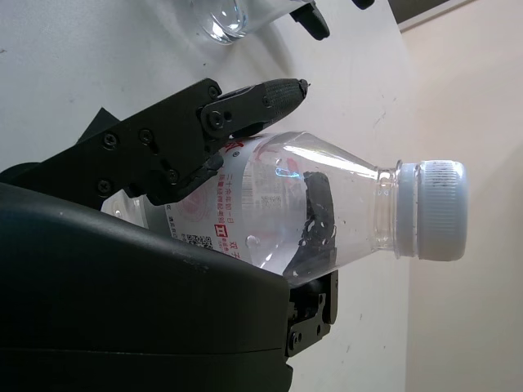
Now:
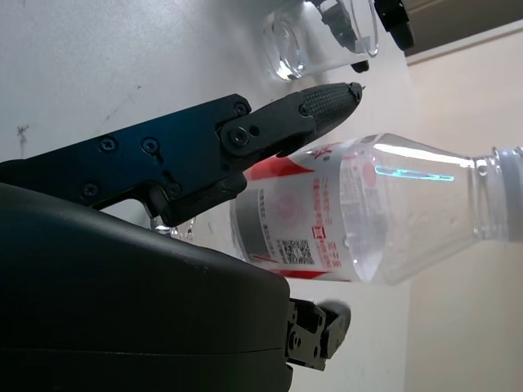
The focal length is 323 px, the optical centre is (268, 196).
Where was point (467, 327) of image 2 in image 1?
[470, 315]
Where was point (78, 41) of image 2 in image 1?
out of view
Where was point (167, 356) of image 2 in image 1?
on the gripper
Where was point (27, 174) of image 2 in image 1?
on the gripper
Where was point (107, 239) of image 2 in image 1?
on the gripper
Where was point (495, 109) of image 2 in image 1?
[492, 83]
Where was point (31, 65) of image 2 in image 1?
out of view
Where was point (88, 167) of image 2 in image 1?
on the gripper
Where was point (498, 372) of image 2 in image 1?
[505, 361]
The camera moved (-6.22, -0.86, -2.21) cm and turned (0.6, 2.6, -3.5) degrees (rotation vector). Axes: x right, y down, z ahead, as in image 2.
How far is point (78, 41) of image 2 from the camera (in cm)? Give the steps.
Same point in image 1: out of view, so can't triangulate
Depth by eye ~ 15.2 cm
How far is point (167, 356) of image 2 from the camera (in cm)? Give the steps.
Same point in image 1: it moves with the camera, so can't triangulate
Depth by eye ~ 5.9 cm
